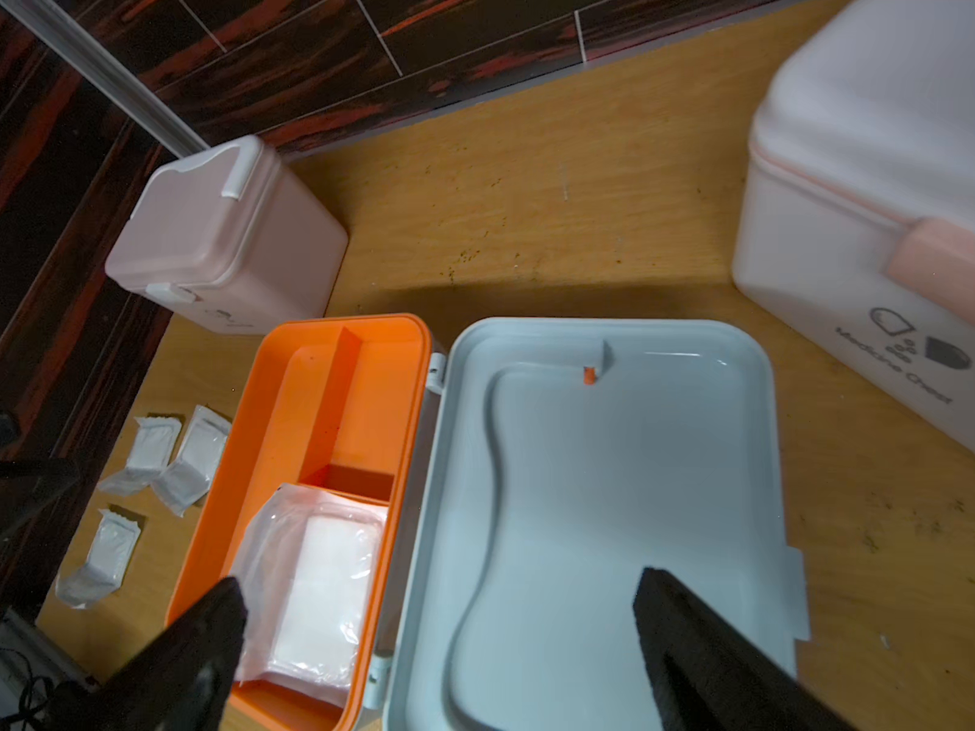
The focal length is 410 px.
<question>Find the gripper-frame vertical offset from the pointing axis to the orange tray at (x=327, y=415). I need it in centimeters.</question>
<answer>Move the gripper 6.8cm down.</answer>
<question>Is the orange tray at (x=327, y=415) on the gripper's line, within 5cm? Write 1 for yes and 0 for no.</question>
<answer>0</answer>
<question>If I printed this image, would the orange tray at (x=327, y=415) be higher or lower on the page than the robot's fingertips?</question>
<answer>In the image, the orange tray at (x=327, y=415) appears higher than the robot's fingertips.</answer>
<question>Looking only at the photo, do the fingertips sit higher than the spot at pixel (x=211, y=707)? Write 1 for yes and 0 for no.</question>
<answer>1.</answer>
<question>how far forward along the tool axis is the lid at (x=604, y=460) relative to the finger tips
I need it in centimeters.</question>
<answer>Roughly 11.1cm.</answer>
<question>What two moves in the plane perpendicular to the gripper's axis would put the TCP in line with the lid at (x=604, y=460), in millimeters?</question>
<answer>Move 88mm to the right and 53mm down.</answer>
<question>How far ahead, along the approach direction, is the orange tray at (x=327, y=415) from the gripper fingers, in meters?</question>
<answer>0.173m along the approach axis.</answer>
